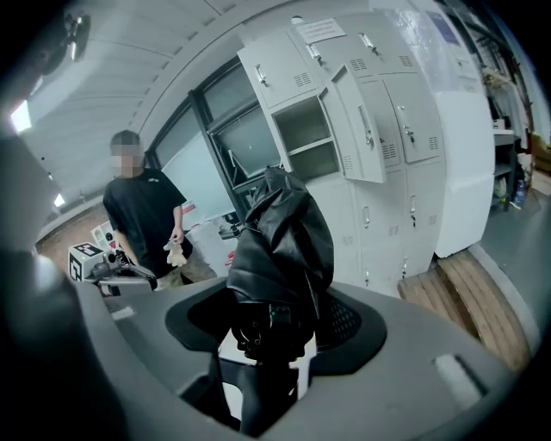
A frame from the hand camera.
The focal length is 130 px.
If I'm looking through this camera, how far away is the point at x=215, y=170? Round it.
Answer: 64 inches.
Where along the depth axis is the point at x=350, y=162, counting from the camera? Round it.
Answer: 19 inches.
Do you think the point at x=369, y=189 or the point at x=333, y=159 is closer to the camera?
Answer: The point at x=369, y=189.
Estimate the real-world distance between the point at x=215, y=170 and the point at x=333, y=159. Round it.
Answer: 58 inches.
Depth to the point at x=337, y=281, please. Round it.
Answer: 34 inches.
Judging from the image, how far is the point at x=231, y=155 from the point at x=369, y=189? Round it.
Answer: 64 inches.
Tell me how far into the scene the point at x=231, y=155 sits, measured from the camera. Round it.
Answer: 63 inches.
